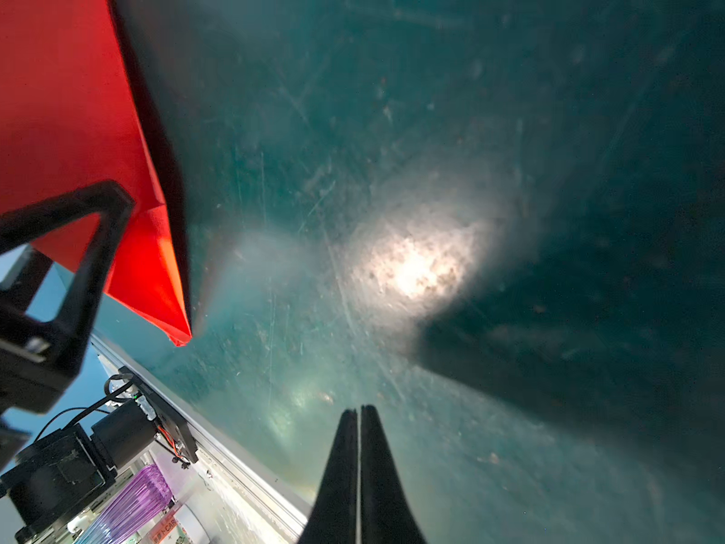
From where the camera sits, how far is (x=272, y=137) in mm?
101

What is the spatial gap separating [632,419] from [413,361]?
55 mm

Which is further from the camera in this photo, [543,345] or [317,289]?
[317,289]

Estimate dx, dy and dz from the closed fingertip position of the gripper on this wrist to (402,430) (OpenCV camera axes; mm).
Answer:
(20, 14, 30)

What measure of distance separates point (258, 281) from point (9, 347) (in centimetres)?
8.6

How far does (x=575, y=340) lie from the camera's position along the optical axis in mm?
74

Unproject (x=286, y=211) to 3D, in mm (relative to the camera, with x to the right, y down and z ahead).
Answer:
(-29, -22, 112)

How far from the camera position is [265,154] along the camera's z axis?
0.106 m

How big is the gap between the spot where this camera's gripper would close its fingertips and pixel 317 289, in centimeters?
4.7

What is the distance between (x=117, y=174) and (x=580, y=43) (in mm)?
182

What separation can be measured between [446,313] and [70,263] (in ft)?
0.529

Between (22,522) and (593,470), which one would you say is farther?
(22,522)

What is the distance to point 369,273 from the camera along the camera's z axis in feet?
0.332

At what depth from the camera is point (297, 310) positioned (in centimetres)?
13.5

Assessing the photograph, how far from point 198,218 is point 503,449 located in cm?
15.9

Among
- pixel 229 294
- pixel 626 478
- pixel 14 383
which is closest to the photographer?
pixel 626 478

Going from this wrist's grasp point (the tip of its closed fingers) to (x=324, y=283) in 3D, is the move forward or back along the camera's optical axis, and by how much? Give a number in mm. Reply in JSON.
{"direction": "forward", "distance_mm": 20}

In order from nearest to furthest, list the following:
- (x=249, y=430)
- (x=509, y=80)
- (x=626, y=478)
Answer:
(x=509, y=80), (x=626, y=478), (x=249, y=430)

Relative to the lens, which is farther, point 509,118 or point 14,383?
point 14,383

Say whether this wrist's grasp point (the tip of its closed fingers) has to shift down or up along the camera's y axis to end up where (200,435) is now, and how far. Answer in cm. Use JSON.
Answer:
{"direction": "down", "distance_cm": 13.3}

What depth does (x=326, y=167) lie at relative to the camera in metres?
0.093

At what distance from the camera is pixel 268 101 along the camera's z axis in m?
0.095

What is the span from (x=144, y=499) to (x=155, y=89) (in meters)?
0.862

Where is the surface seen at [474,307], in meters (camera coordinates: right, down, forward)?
(0.030, 0.009, 0.085)

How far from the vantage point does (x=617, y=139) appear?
0.180 ft

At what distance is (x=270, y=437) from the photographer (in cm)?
22.2

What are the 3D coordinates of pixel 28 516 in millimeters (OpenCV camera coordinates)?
(-325, 222, 297)
